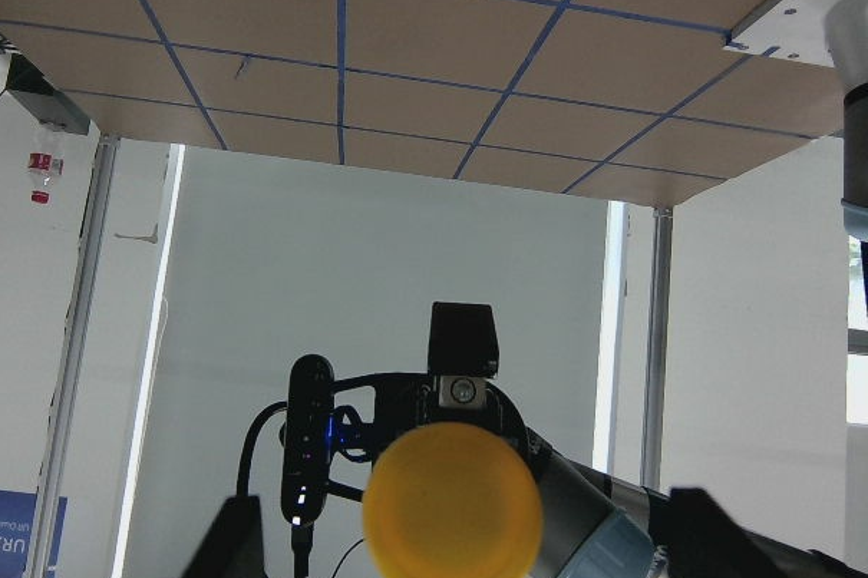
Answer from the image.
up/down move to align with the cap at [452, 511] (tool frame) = 1.6 cm down
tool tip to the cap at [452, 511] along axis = 3.0 cm
